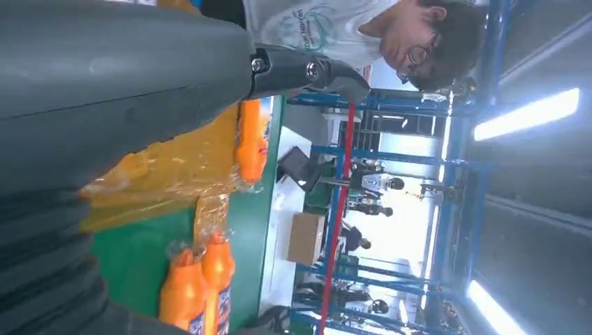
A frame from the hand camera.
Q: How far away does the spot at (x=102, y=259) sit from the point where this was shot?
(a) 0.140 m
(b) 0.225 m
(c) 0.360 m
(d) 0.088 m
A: (c) 0.360 m
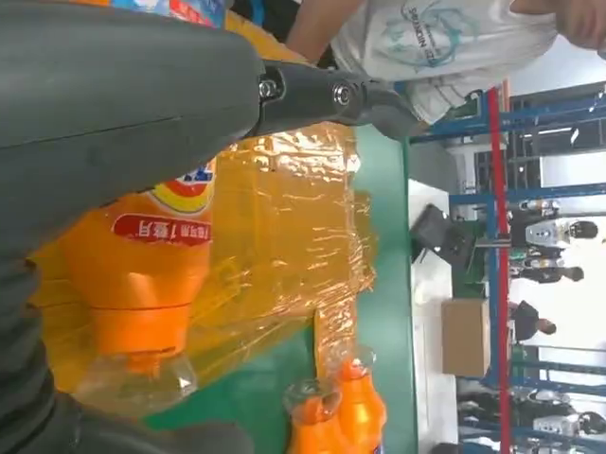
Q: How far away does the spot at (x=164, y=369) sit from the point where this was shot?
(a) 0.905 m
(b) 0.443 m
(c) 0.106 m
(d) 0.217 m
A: (d) 0.217 m
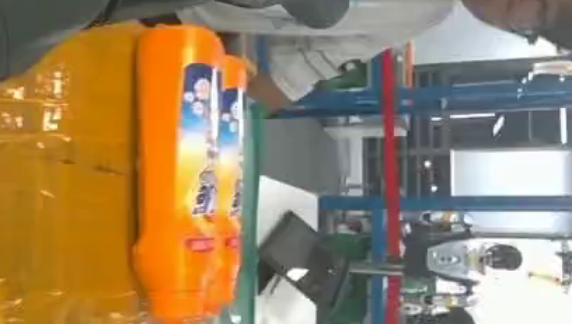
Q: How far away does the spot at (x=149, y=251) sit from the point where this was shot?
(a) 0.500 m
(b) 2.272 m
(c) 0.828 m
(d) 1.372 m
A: (a) 0.500 m
